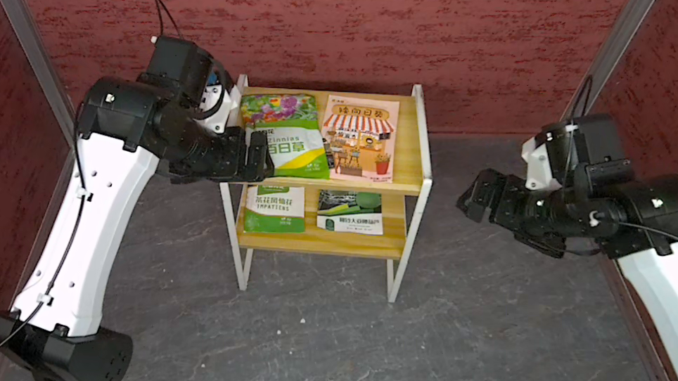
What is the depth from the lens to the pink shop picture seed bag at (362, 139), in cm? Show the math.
True size ≈ 10.2 cm
Opposite edges: (328, 137), (396, 141)
Apparent size = √((396 - 328)² + (141 - 137)²) = 68 px
Focal length ≈ 510 px
Depth = focal length · true size / apparent size = 510 · 10.2 / 68 = 76.5 cm
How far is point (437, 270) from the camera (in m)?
1.01
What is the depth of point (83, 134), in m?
0.48
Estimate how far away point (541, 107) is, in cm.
121.1
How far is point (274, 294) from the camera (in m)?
0.97
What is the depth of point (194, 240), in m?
1.04
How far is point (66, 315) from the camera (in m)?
0.44
